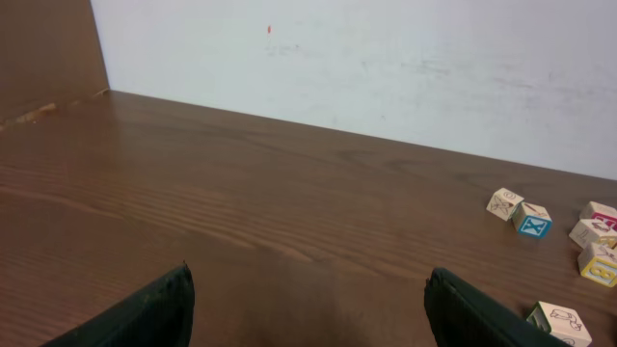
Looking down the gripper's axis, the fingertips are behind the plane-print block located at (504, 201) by 0.29 m.
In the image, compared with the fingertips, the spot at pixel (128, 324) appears lower.
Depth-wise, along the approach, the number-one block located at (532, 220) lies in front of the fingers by 0.25 m.
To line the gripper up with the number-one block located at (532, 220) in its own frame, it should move 0.28 m right and 0.15 m down.
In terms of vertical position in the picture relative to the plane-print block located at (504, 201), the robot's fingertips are further down.
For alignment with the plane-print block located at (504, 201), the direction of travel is right.
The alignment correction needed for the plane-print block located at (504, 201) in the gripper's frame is 0.26 m right and 0.14 m down.
